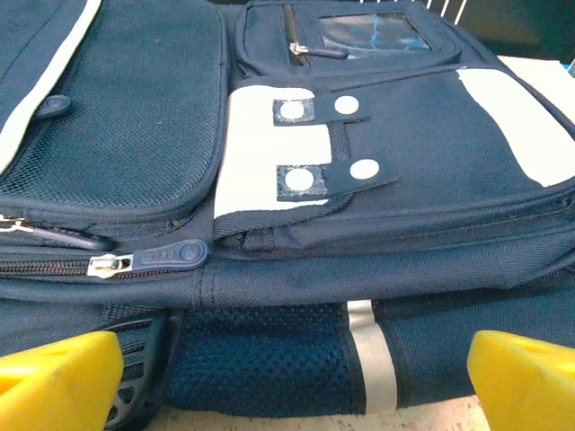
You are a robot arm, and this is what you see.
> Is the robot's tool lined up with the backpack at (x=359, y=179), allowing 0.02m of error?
nope
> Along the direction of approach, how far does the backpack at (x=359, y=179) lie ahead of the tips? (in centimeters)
approximately 9.5cm
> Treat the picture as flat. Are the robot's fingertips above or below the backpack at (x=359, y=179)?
below
